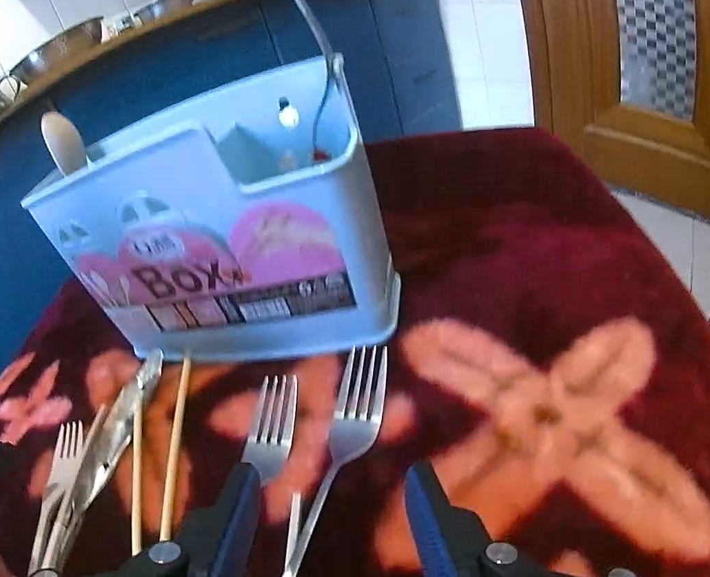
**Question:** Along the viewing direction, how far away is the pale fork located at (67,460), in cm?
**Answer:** About 19.7 cm from the camera.

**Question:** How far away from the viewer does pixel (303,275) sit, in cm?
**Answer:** Approximately 20.2 cm.

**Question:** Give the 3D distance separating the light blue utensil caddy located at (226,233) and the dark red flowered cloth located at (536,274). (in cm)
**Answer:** About 17.7 cm.

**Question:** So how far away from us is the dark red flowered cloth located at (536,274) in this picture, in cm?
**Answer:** It's about 24.2 cm away.

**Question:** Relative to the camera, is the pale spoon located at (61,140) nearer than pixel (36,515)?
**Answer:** No.

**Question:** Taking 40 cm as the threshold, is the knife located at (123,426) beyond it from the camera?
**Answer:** No.

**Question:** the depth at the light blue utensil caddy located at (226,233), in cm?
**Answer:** I'd estimate 18.5 cm.

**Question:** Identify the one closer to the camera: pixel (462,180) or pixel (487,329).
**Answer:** Should be pixel (487,329).

